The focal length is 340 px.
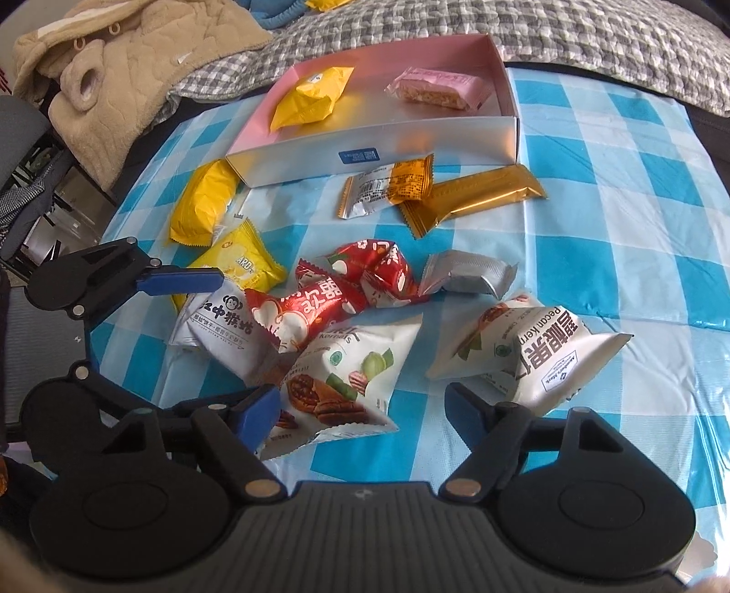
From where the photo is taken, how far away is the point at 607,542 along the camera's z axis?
0.110ft

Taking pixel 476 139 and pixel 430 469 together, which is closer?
pixel 430 469

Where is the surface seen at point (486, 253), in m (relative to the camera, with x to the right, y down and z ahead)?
(0.079, -0.035, 0.202)

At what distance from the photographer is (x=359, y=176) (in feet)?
0.854

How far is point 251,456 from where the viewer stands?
2.58 inches

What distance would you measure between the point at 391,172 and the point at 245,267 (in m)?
0.127

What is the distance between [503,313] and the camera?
14.5 centimetres

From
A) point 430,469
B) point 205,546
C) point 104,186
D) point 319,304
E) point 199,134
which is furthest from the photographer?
point 104,186

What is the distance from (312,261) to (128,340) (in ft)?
0.696

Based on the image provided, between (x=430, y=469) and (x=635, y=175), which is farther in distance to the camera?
(x=635, y=175)

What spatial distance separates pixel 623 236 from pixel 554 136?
0.371 feet

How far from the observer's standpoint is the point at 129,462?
0.053 m

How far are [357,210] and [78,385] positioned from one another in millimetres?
213

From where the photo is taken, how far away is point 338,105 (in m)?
0.336

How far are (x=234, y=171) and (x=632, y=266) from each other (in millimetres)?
354

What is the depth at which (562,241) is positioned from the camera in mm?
189

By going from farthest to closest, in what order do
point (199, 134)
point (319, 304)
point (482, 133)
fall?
point (199, 134)
point (482, 133)
point (319, 304)

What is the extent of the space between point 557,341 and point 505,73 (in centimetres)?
23.6

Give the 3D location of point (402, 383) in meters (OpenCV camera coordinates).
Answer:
(0.022, 0.040, 0.183)

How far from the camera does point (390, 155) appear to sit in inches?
9.69

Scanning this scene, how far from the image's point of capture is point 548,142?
228 millimetres

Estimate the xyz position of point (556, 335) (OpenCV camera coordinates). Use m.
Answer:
(0.081, 0.010, 0.124)

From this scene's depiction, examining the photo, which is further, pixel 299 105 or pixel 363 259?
pixel 299 105
